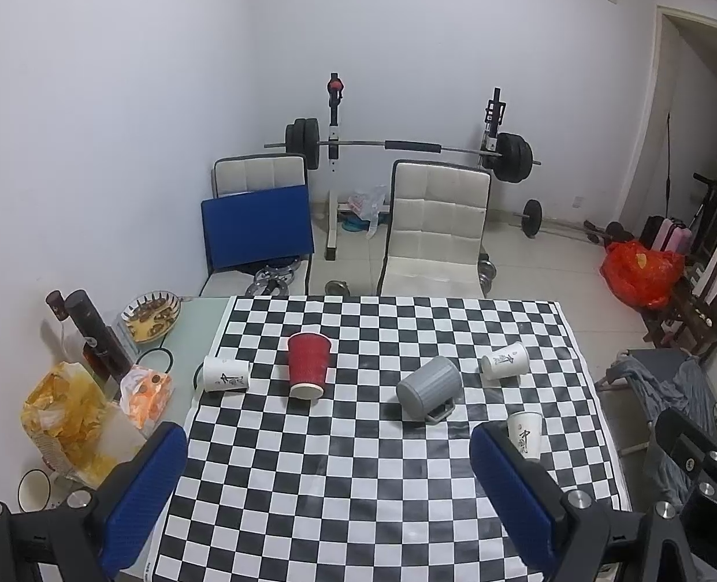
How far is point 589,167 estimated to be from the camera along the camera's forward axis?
2.40 metres

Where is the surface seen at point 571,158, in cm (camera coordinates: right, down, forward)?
(173.8, -109.9, 236.3)

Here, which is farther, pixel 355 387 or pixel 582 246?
pixel 582 246

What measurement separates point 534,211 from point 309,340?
2.48 m

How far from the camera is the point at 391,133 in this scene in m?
2.26

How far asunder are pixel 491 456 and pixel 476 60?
253.7 centimetres

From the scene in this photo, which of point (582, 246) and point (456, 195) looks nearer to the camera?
point (456, 195)

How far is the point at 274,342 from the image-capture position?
0.78 meters

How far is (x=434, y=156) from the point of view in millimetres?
2297

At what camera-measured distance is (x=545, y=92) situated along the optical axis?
202.8 centimetres

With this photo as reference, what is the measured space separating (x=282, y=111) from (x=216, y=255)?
1.26 meters

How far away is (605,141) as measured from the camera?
2.22 metres

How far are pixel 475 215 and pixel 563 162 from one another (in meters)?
1.70

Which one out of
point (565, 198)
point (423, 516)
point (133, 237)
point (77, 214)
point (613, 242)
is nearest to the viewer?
point (423, 516)

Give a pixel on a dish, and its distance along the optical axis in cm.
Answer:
(151, 316), 80.1 cm

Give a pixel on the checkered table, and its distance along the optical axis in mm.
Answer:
(353, 507), 509 mm

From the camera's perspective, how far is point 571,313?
1966 mm

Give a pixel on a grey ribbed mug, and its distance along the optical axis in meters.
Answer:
[428, 390], 0.608 meters

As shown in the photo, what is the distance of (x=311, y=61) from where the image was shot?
190.5 centimetres

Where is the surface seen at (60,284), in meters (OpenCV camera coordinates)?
(-0.628, -0.029, 0.561)

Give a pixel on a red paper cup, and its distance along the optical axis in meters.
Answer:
(308, 366), 0.651 meters
